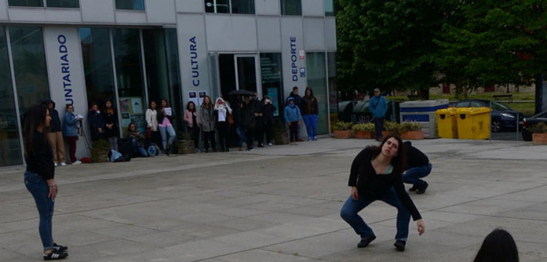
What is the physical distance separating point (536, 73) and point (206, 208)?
24184mm

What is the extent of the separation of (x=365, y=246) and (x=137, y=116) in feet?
48.3

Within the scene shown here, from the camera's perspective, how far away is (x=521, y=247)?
22.1ft

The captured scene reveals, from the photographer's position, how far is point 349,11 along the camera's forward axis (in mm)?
35562

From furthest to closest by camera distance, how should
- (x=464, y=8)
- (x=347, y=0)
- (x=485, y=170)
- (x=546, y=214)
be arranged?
(x=347, y=0)
(x=464, y=8)
(x=485, y=170)
(x=546, y=214)

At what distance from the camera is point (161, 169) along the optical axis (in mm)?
16484

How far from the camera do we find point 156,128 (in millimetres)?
20062

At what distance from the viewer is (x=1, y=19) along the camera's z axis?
17.3 m

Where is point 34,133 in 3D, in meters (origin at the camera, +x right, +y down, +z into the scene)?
(-2.75, 0.02, 6.92)

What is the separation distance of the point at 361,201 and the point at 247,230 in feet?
6.73

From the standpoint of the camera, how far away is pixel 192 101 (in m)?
21.0

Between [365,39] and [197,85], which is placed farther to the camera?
[365,39]

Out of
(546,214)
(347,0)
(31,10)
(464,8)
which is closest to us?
(546,214)

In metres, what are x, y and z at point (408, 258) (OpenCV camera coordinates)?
(1.48, 1.39, 6.57)

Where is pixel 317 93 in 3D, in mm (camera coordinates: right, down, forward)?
(1837, -1583, 25062)

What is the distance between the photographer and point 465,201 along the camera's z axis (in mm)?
9758

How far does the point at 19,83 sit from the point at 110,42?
3248 millimetres

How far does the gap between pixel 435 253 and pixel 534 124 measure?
15504 millimetres

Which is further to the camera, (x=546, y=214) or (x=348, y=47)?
(x=348, y=47)

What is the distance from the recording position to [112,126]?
18984 mm

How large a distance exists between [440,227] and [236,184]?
5.85 meters

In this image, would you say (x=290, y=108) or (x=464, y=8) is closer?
(x=290, y=108)

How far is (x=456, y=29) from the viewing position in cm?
3073
